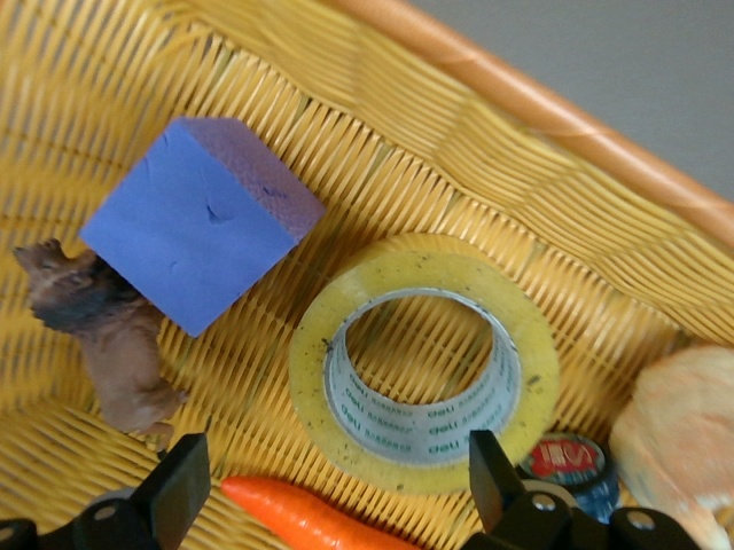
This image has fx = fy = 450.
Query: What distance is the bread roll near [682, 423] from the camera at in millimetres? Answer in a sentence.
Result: The camera is 185 millimetres from the bread roll near [682, 423].
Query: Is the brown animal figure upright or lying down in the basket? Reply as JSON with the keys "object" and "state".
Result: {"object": "brown animal figure", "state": "lying down"}
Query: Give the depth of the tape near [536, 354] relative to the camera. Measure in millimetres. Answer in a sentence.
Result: It's roughly 176 millimetres from the lens.
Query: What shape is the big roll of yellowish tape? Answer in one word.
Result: Ring
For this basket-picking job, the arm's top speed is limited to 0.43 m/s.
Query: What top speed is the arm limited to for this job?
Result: The arm's top speed is limited to 0.43 m/s.
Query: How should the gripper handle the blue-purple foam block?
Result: Grip it gently on two opposite sides so the foam is not crushed or torn.
